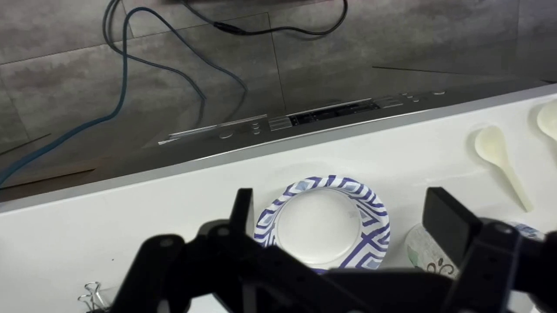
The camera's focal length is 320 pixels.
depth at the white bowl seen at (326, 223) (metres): 0.376
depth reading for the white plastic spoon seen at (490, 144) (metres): 0.364
